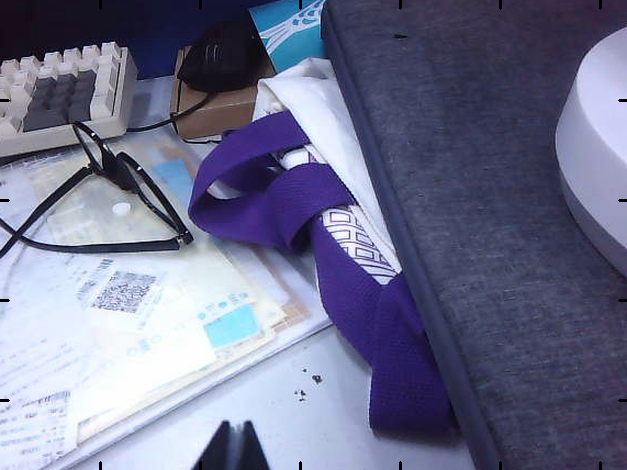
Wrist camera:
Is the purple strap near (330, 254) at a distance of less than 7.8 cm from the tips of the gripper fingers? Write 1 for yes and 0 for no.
0

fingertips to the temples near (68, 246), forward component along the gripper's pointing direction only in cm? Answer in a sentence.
To be level with the temples near (68, 246), the gripper must still advance 20.8 cm.

